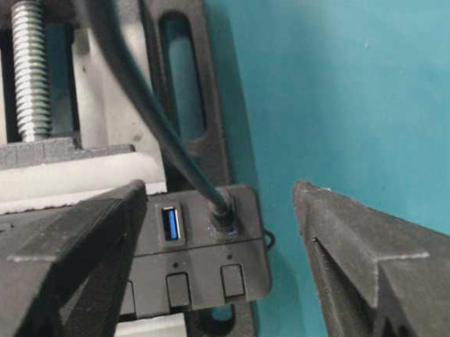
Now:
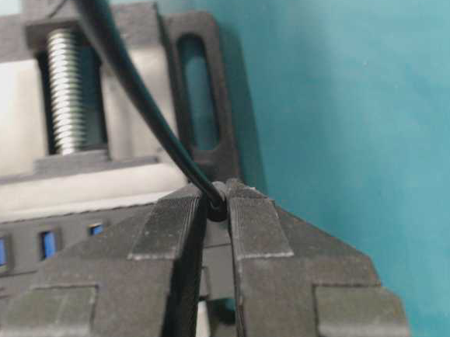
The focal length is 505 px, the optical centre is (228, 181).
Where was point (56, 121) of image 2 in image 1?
[18, 105]
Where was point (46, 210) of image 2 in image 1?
[2, 205]
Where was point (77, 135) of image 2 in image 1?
[41, 120]
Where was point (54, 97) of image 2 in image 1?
[17, 78]
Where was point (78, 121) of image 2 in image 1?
[42, 105]
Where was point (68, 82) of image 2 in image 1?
[31, 61]
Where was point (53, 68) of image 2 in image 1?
[15, 45]
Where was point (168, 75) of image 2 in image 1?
[147, 55]
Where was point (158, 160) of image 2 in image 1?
[135, 149]
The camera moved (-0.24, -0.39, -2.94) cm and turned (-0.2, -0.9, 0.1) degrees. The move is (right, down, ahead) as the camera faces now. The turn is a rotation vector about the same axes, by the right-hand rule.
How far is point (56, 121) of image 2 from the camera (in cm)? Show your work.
Match in image 1: (18, 105)
Lens distortion: small
Without the rotation = (18, 105) rotated by (0.2, 0.9, -0.1) degrees = (27, 104)
Parallax in x = 27 - 56 = -29 px
Pixels from centre = 27 - 228 = -201 px
Depth = (focal length * move right - pixels from centre * move ahead) / parallax = (505 * (-0.24) - (-201) * (-2.94)) / (-29) = (-121.2 - 590.94) / (-29) = -712.14 / (-29) = 24.6 cm
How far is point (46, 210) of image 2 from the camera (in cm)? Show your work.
Match in image 1: (2, 205)
Lens distortion: small
Without the rotation = (2, 205) rotated by (0.2, 0.9, -0.1) degrees = (12, 203)
Parallax in x = 12 - 46 = -34 px
Pixels from centre = 12 - 228 = -216 px
Depth = (focal length * move right - pixels from centre * move ahead) / parallax = (505 * (-0.24) - (-216) * (-2.94)) / (-34) = (-121.2 - 635.04) / (-34) = -756.24 / (-34) = 22.2 cm
